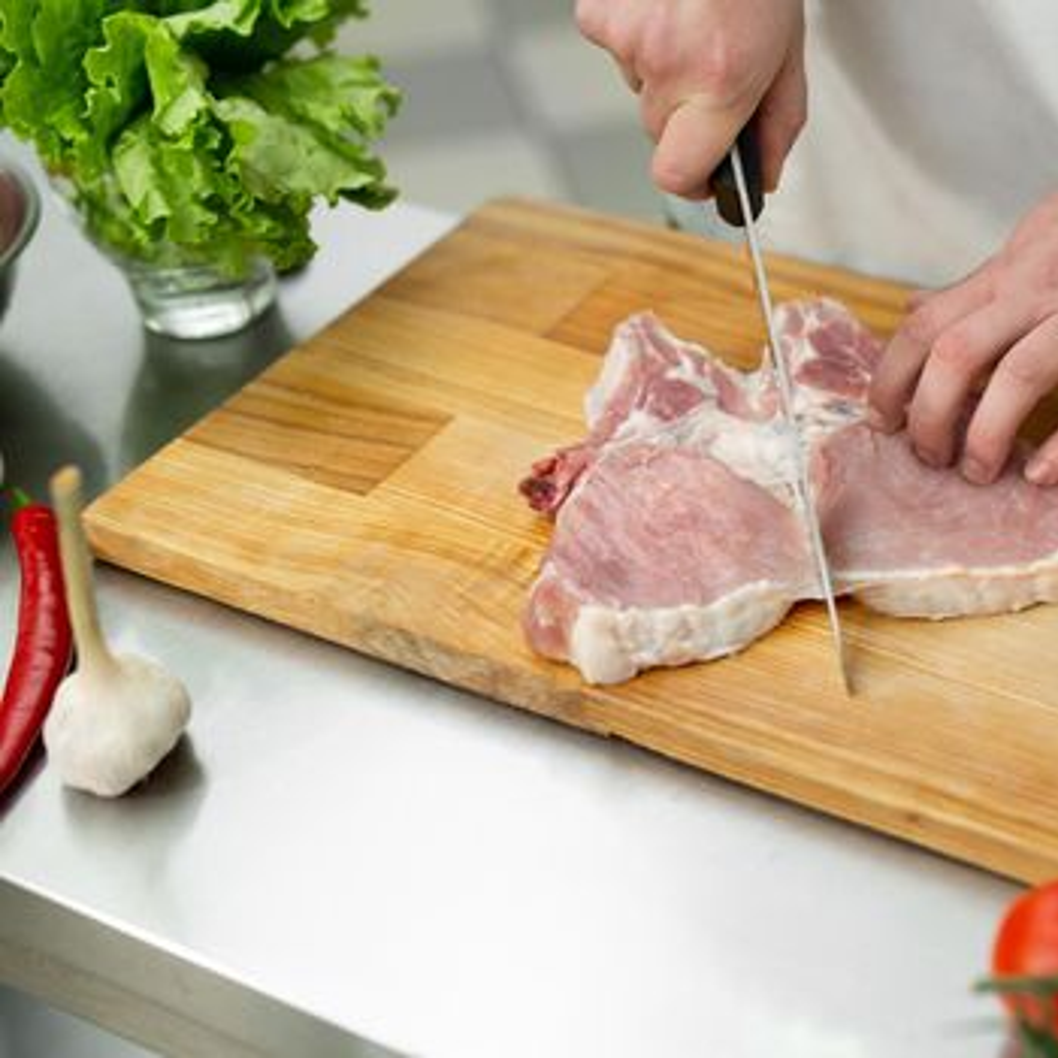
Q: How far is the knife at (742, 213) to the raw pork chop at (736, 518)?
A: 11.0 centimeters
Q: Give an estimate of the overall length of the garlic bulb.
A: 10.4 centimeters
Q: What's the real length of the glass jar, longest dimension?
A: 9.4 centimeters
